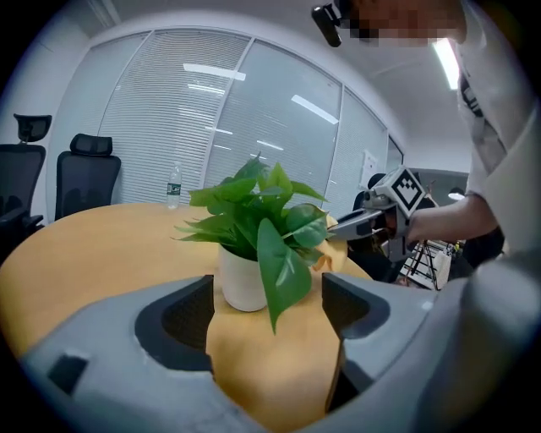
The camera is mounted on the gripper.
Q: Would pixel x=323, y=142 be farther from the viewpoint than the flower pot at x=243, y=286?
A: Yep.
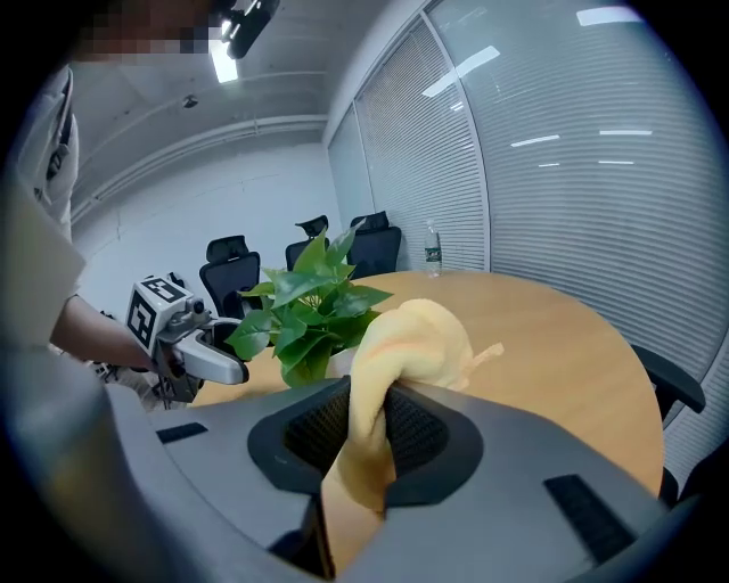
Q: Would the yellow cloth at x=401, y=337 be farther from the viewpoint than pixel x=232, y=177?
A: Nope.
